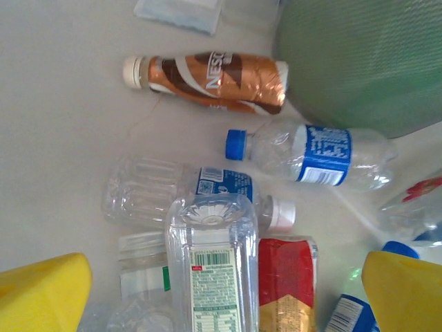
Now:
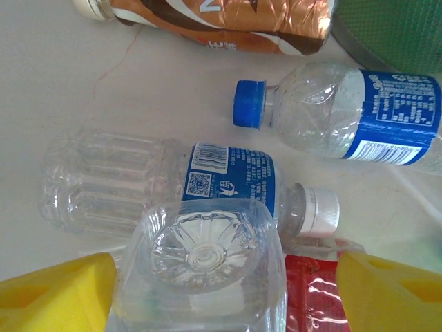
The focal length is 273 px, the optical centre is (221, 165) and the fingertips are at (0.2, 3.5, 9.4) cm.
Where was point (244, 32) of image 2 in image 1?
[233, 100]
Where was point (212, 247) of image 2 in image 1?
[216, 217]
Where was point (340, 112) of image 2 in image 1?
[292, 149]
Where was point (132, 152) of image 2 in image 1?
[162, 169]
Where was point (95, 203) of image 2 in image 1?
[139, 198]
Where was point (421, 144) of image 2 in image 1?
[342, 169]
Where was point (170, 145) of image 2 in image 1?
[185, 166]
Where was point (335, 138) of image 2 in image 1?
[290, 166]
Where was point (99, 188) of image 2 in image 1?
[142, 189]
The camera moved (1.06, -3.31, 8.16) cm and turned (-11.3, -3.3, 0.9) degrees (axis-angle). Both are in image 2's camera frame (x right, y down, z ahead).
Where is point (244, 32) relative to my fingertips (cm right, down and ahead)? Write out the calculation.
Same point in image 1: (233, 100)
Lens distortion: small
Without the rotation = (233, 100) rotated by (11.3, 3.3, -0.9) degrees = (249, 39)
Disparity in y = 39 - 32 = 7 px, too small to triangulate
Depth ≈ 16.2 cm
Right of the camera = (x - centre x) × depth / focal length = (244 - 221) × 16.2 / 273 = 1.4 cm
Down from the camera = (y - centre y) × depth / focal length = (32 - 165) × 16.2 / 273 = -7.9 cm
Offset = (right, down, depth) - fingertips = (1.4, -7.9, 16.2) - (0.2, 3.5, 9.4) = (1.2, -11.4, 6.8) cm
Between the fingers? no
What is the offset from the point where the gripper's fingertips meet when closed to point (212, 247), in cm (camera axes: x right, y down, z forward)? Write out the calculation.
Same point in image 1: (216, 217)
Lens distortion: small
Without the rotation = (216, 217) rotated by (11.3, 3.3, -0.9) degrees = (232, 162)
Disparity in y = 162 - 247 = -85 px
Pixels from centre = 162 - 165 = -3 px
Depth = (focal length × move down - pixels from centre × move ahead) / disparity = (273 × (-3.31) - (-3) × 8.16) / (-85) = (-903.63 - (-24.48)) / (-85) = -879.15 / (-85) = 10.3 cm
Right of the camera = (x - centre x) × depth / focal length = (212 - 221) × 10.3 / 273 = -0.3 cm
Down from the camera = (y - centre y) × depth / focal length = (247 - 165) × 10.3 / 273 = 3.1 cm
Offset = (right, down, depth) - fingertips = (-0.3, 3.1, 10.3) - (0.2, 3.5, 9.4) = (-0.5, -0.4, 0.9) cm
Between the fingers? maybe
